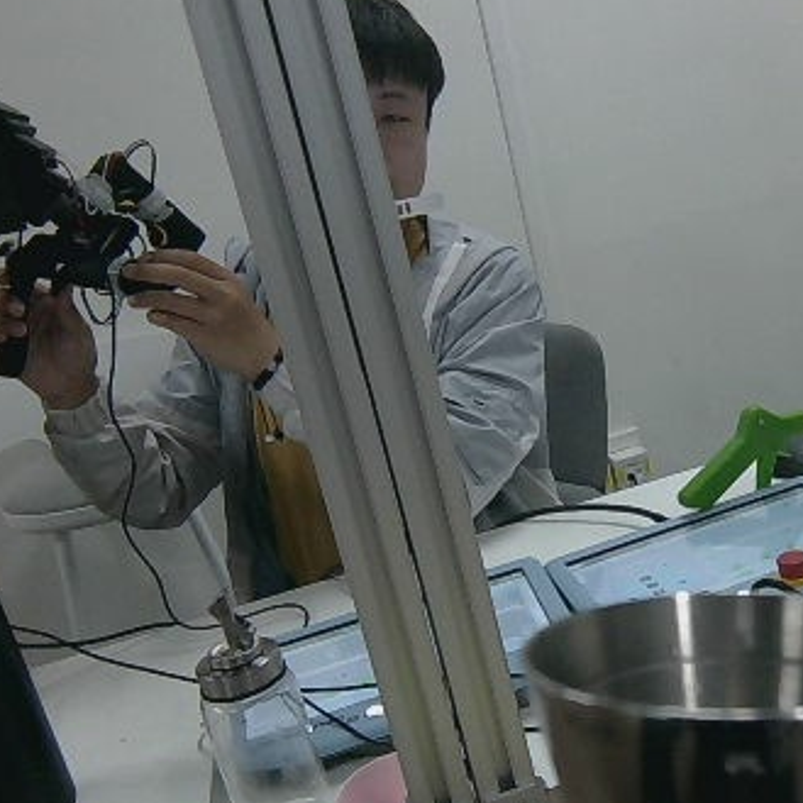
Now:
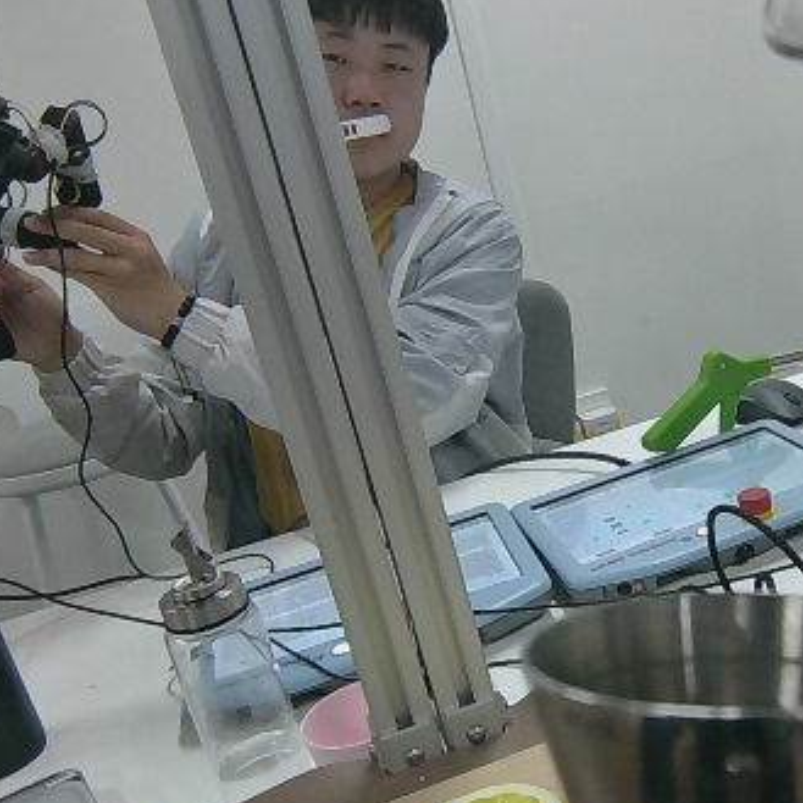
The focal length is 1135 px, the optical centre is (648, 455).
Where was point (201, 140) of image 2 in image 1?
[255, 224]
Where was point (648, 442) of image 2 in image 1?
[684, 498]
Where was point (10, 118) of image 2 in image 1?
[57, 168]
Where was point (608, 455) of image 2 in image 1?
[643, 509]
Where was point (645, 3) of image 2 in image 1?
[681, 48]
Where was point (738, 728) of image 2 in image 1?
on the gripper
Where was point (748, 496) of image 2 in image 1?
[786, 560]
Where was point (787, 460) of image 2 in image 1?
out of view
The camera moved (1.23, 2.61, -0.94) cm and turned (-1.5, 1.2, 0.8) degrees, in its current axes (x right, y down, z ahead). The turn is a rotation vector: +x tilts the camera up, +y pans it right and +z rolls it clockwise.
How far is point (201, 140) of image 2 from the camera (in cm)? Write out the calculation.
Match in image 1: (255, 224)
Lens distortion: small
With the camera's turn undone = (255, 224) rotated by (1.5, -1.2, -0.8) degrees = (222, 197)
Shift in y = 197 - 140 = 57 px
Pixels from centre = 197 - 455 = -258 px
Depth = (focal length × move down - pixels from centre × move ahead) / shift = (1135 × 2.61 - (-258) × (-0.94)) / 57 = (2962.35 - 242.52) / 57 = 2719.83 / 57 = 47.7 cm
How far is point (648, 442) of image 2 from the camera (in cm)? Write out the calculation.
Match in image 1: (684, 498)
Lens distortion: small
With the camera's turn undone = (684, 498) rotated by (1.5, -1.2, -0.8) degrees = (661, 468)
Shift in y = 468 - 442 = 26 px
Pixels from centre = 468 - 455 = 13 px
Depth = (focal length × move down - pixels from centre × move ahead) / shift = (1135 × 2.61 - 13 × (-0.94)) / 26 = (2962.35 - (-12.22)) / 26 = 2974.57 / 26 = 114.4 cm
